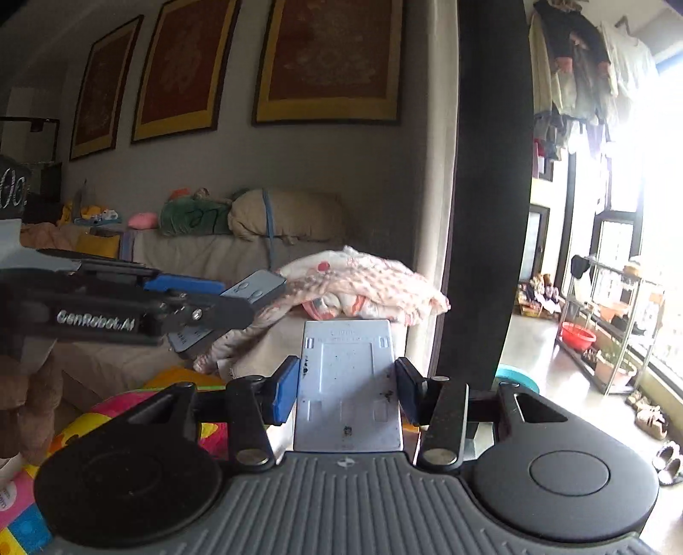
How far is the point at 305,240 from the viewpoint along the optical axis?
117.5 centimetres

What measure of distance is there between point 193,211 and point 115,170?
0.979 meters

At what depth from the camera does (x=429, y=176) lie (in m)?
0.765

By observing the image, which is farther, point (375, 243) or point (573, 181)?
point (573, 181)

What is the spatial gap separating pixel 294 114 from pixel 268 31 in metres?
0.537

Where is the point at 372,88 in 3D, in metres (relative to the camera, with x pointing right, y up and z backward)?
(0.117, 0.856, -1.171)

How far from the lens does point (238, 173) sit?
137.6 centimetres

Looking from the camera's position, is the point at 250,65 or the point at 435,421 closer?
the point at 435,421

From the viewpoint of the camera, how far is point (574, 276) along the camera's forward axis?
2.037m

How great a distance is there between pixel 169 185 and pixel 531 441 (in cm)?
182.1

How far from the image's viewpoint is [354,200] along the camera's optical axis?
128.4cm

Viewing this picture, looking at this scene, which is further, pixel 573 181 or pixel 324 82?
pixel 573 181

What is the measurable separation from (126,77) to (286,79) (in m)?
1.292

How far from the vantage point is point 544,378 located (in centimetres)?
168.0

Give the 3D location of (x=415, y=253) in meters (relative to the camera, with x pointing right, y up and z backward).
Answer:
(0.185, 0.091, -0.834)

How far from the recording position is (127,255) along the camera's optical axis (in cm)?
133.5

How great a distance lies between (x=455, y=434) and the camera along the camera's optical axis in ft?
0.211

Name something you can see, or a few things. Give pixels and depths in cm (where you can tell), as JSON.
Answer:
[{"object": "remote", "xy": [252, 290]}, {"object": "dark pillar", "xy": [483, 192], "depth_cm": 88.8}, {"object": "flat white rectangular plastic block", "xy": [348, 384], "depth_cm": 12.8}]
